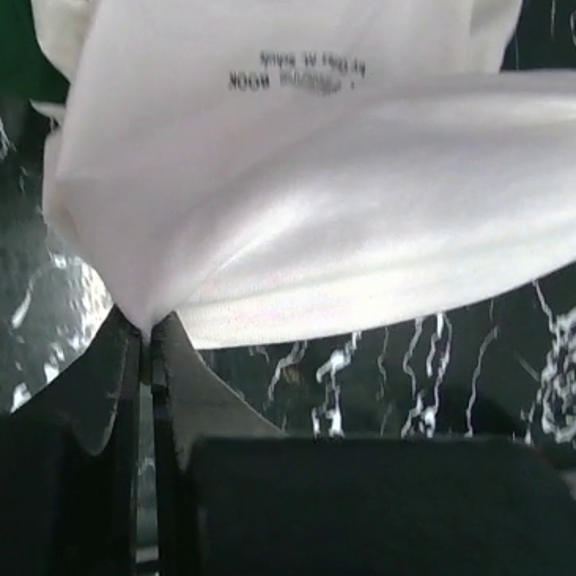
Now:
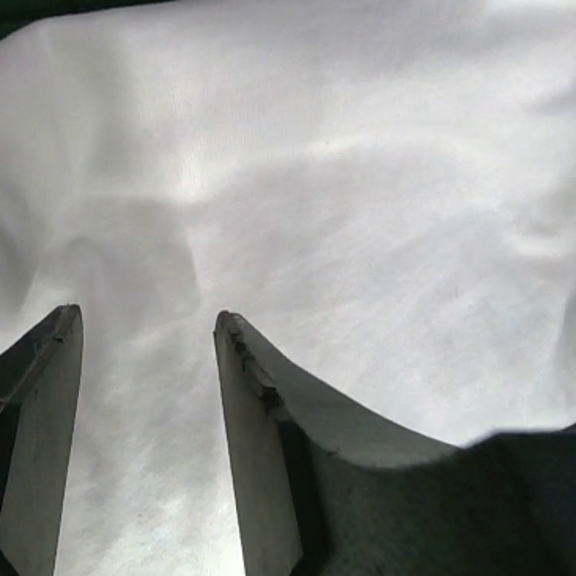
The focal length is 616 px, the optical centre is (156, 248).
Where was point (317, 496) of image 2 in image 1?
on the gripper
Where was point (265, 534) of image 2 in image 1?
on the gripper
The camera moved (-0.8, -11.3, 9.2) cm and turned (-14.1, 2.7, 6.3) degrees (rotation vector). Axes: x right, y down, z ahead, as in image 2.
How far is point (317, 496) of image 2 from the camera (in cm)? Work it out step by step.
Same point in image 1: it moves with the camera, so can't triangulate
Depth ≈ 6.5 cm
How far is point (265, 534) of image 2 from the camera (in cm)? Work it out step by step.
Same point in image 1: it moves with the camera, so can't triangulate
Depth ≈ 9.4 cm
